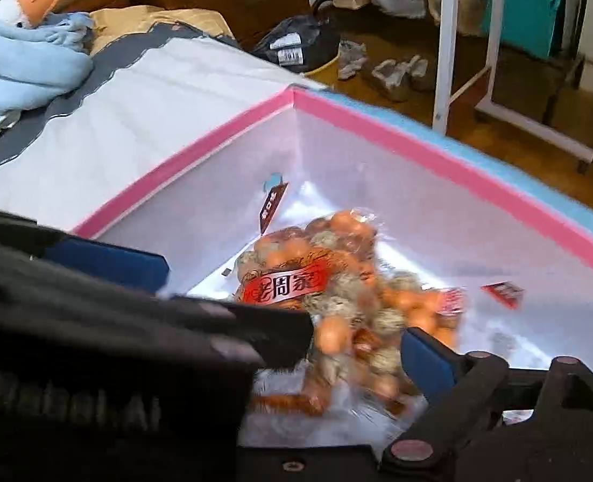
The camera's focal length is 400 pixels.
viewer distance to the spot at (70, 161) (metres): 0.463
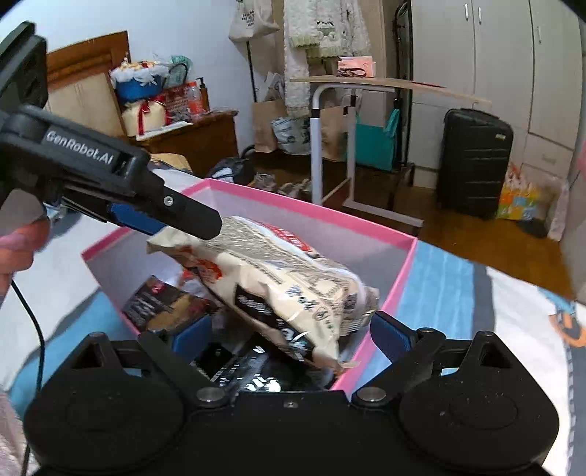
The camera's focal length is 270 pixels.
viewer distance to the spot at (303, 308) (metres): 0.145
